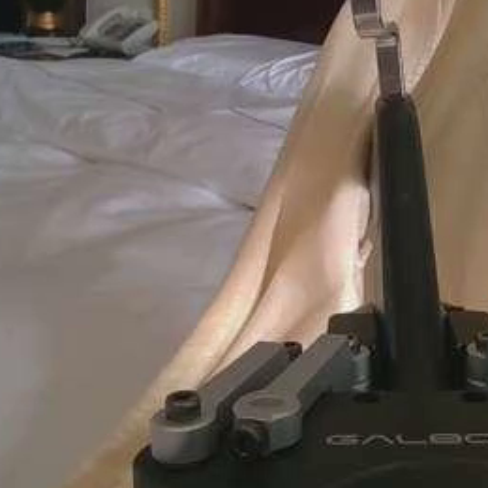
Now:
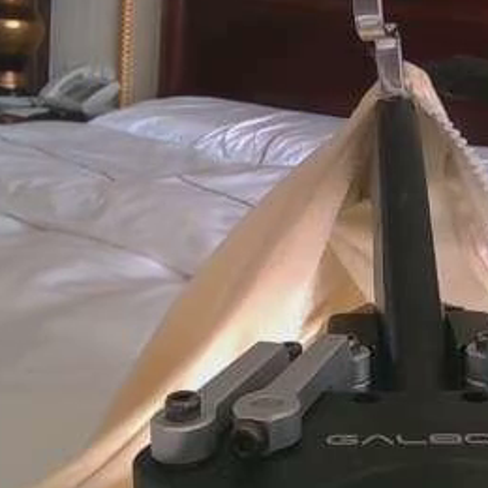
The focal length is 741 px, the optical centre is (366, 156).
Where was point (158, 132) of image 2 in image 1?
[201, 68]
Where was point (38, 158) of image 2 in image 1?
[87, 92]
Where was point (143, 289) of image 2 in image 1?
[203, 218]
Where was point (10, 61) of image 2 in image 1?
[48, 1]
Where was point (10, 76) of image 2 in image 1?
[48, 16]
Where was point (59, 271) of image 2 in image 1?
[119, 200]
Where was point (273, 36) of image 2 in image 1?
out of view
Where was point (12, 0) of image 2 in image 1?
out of view
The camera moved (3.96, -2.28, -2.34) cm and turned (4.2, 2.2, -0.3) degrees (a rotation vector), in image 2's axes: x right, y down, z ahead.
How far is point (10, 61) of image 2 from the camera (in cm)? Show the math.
Match in image 1: (48, 1)
Lens distortion: small
Without the rotation = (48, 1) rotated by (-4.2, -2.2, 0.3) degrees = (19, 53)
Disparity in x = 19 - 10 = 9 px, too small to triangulate
Depth by eye ≈ 235.2 cm
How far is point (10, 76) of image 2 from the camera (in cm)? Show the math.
Match in image 1: (48, 16)
Lens distortion: small
Without the rotation = (48, 16) rotated by (-4.2, -2.2, 0.3) degrees = (18, 68)
Disparity in x = 18 - 10 = 8 px, too small to triangulate
Depth by eye ≈ 237.2 cm
